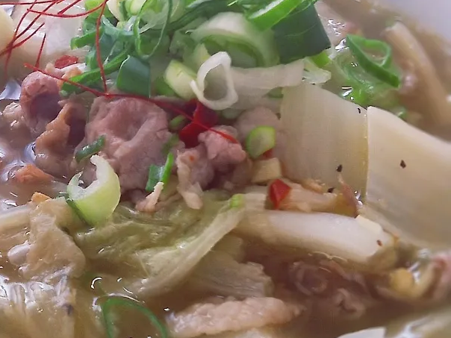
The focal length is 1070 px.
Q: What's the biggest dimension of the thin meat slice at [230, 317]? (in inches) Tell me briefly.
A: I make the thin meat slice at [230, 317] about 1.0 inches.
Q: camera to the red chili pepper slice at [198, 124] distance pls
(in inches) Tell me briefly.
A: Roughly 9.0 inches from the viewpoint.
